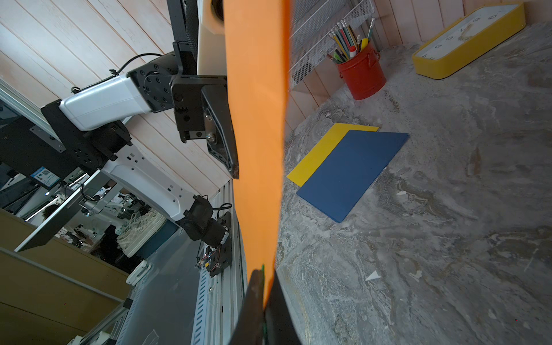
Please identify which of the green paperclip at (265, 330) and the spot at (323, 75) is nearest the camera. the green paperclip at (265, 330)
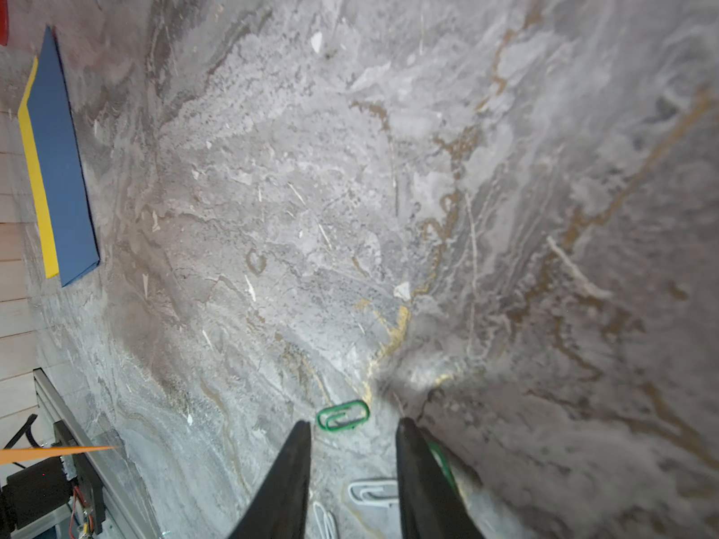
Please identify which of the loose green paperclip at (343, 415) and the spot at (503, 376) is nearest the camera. the spot at (503, 376)
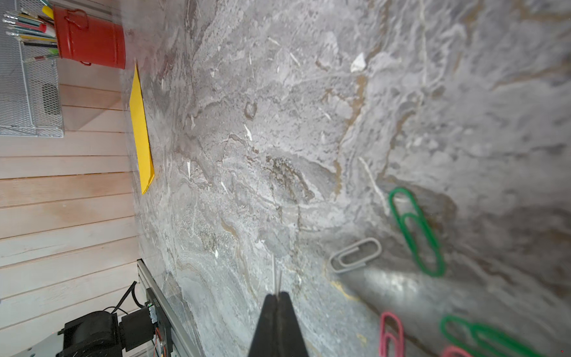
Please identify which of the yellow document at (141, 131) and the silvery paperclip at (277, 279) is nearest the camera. the silvery paperclip
